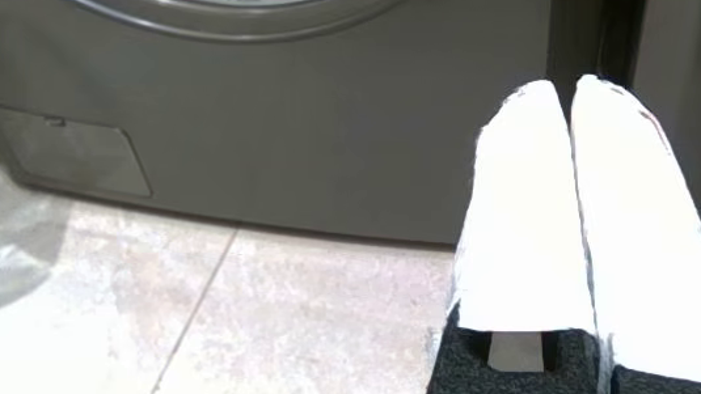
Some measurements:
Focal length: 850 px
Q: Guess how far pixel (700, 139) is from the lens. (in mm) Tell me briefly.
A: It's about 688 mm away.
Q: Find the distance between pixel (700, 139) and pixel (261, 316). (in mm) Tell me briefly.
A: About 495 mm, straight-line.
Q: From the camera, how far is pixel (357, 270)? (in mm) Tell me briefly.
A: About 962 mm.
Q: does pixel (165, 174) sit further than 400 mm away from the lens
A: Yes.
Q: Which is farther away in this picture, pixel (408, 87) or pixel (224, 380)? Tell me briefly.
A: Pixel (224, 380), I'd say.
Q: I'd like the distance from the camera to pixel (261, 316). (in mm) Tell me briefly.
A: That's 940 mm.
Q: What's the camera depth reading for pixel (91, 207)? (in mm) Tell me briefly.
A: It's roughly 1064 mm from the lens.
